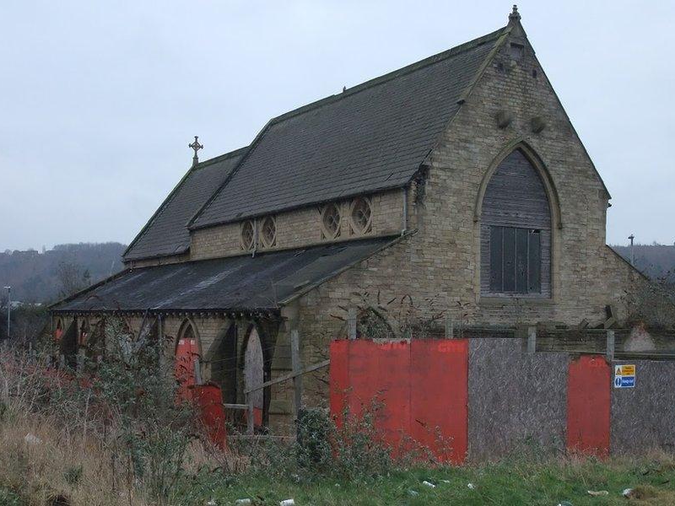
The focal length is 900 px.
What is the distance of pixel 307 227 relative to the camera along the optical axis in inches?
1067

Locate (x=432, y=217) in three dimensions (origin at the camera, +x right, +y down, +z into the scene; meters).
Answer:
(2.38, -0.90, 22.57)

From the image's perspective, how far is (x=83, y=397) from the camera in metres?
13.5

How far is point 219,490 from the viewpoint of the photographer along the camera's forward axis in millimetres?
10786

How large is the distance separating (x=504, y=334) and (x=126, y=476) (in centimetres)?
1275

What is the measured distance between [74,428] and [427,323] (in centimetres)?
1081

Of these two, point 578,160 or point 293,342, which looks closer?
point 293,342

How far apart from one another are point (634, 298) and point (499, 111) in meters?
7.06

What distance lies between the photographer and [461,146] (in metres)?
23.2

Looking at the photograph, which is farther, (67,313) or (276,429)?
(67,313)

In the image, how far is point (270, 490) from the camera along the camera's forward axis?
35.4ft

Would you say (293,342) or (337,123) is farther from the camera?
(337,123)

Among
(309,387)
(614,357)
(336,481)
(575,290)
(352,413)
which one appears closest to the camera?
(336,481)

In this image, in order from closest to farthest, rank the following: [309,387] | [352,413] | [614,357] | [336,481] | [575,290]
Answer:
[336,481], [352,413], [614,357], [309,387], [575,290]

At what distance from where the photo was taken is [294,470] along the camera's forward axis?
1164 centimetres

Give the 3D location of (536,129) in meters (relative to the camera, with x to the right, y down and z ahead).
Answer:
(5.39, -3.35, 24.37)

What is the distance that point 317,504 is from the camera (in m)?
10.0

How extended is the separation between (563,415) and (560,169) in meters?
11.4

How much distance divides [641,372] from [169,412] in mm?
8772

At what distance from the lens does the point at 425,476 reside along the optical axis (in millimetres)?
11992

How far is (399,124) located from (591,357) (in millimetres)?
12117

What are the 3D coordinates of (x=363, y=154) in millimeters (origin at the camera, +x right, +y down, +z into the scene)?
(753, -2875, 26427)

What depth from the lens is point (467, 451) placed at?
13880 mm
